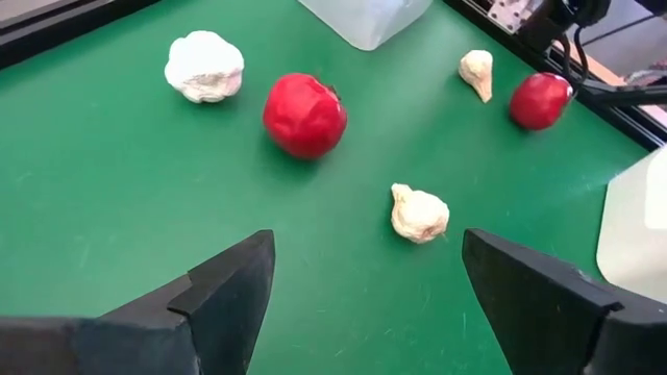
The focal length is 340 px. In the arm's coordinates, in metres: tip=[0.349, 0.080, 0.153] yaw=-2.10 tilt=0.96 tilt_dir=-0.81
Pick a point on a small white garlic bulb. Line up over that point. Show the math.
Small white garlic bulb: at (420, 213)
Spot straight below the gripper: (269, 331)
Offset right in the picture ≈ 0.105 m
Offset up in the picture ≈ 0.089 m
Picture right, in the arm's axes = (cos(yaw), sin(yaw)) = (cos(-2.10), sin(-2.10)) = (-0.505, -0.863)
Picture up, in the arm's axes = (-sin(yaw), cos(yaw)) = (0.863, -0.505)
Move = offset right × picture right + offset up × picture up = 0.105 × (-0.505, -0.863) + 0.089 × (0.863, -0.505) = (0.024, -0.136) m
Target = tip + move = (0.349, 0.080) + (0.024, -0.136) = (0.373, -0.056) m
Length of the move = √(0.024² + (-0.136)²) = 0.138 m
Lined up to begin with (within 0.02 m)? 0.138 ≥ 0.02, so no
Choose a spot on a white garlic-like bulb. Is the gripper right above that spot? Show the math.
White garlic-like bulb: at (204, 64)
Spot straight below the gripper: (269, 331)
Offset right in the picture ≈ -0.081 m
Offset up in the picture ≈ 0.183 m
Picture right, in the arm's axes = (cos(yaw), sin(yaw)) = (cos(-2.10), sin(-2.10)) = (-0.505, -0.863)
Picture up, in the arm's axes = (-sin(yaw), cos(yaw)) = (0.863, -0.505)
Move = offset right × picture right + offset up × picture up = -0.081 × (-0.505, -0.863) + 0.183 × (0.863, -0.505) = (0.199, -0.023) m
Target = tip + move = (0.349, 0.080) + (0.199, -0.023) = (0.548, 0.057) m
Length of the move = √(0.199² + (-0.023)²) = 0.200 m
Lined up (within 0.02 m)? 0.200 ≥ 0.02, so no
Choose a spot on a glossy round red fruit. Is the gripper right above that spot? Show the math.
Glossy round red fruit: at (304, 110)
Spot straight below the gripper: (269, 331)
Offset right in the picture ≈ -0.003 m
Offset up in the picture ≈ 0.145 m
Picture right, in the arm's axes = (cos(yaw), sin(yaw)) = (cos(-2.10), sin(-2.10)) = (-0.505, -0.863)
Picture up, in the arm's axes = (-sin(yaw), cos(yaw)) = (0.863, -0.505)
Move = offset right × picture right + offset up × picture up = -0.003 × (-0.505, -0.863) + 0.145 × (0.863, -0.505) = (0.127, -0.071) m
Target = tip + move = (0.349, 0.080) + (0.127, -0.071) = (0.476, 0.009) m
Length of the move = √(0.127² + (-0.071)²) = 0.145 m
Lined up (within 0.02 m)? 0.145 ≥ 0.02, so no
